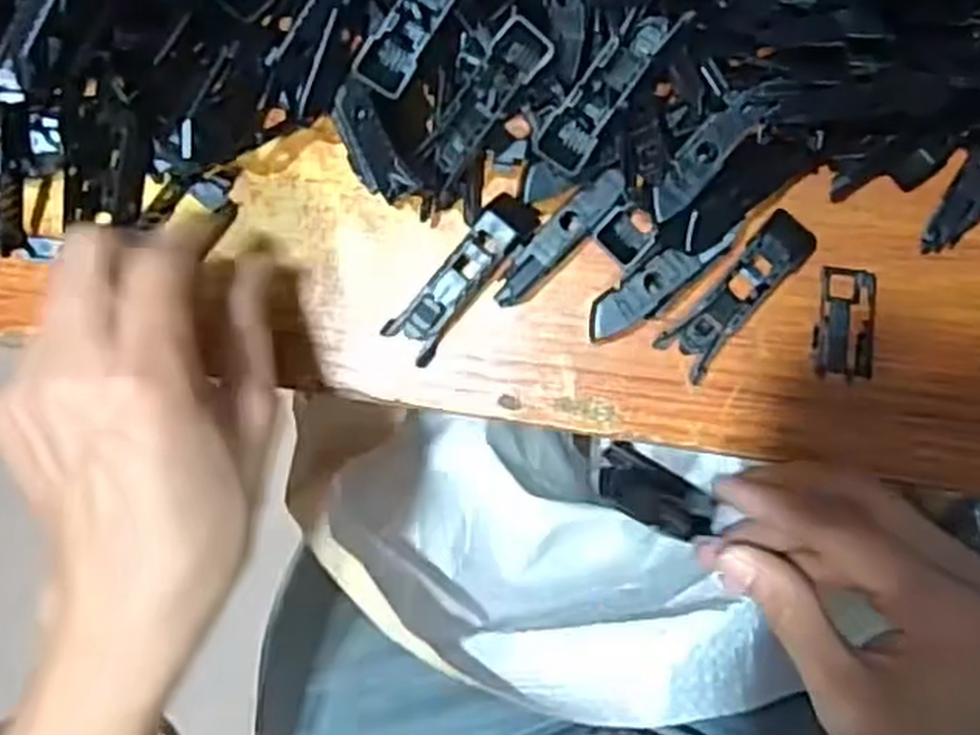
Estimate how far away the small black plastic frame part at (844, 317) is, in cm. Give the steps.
Edges: (851, 268), (844, 382)
Real size: about 4.1 cm
Size in pixels = sqrt((851 - 844)^2 + (382 - 268)^2) = 114 px
Focal length: about 900 px
Depth = focal length * real size / size in pixels = 900 * 4.1 / 114 = 32.4 cm
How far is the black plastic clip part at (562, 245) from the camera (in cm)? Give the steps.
Edges: (496, 299), (624, 177)
Real size: about 6.4 cm
Size in pixels = sqrt((624 - 496)^2 + (299 - 177)^2) = 177 px
Depth = focal length * real size / size in pixels = 900 * 6.4 / 177 = 32.5 cm
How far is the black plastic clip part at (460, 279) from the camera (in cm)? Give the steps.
Edges: (524, 202), (408, 341)
Real size: about 6.6 cm
Size in pixels = sqrt((524 - 408)^2 + (341 - 202)^2) = 181 px
Depth = focal length * real size / size in pixels = 900 * 6.6 / 181 = 32.8 cm
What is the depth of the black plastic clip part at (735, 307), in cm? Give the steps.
Edges: (802, 224), (683, 355)
Real size: about 6.5 cm
Size in pixels = sqrt((802 - 683)^2 + (355 - 224)^2) = 177 px
Depth = focal length * real size / size in pixels = 900 * 6.5 / 177 = 33.1 cm
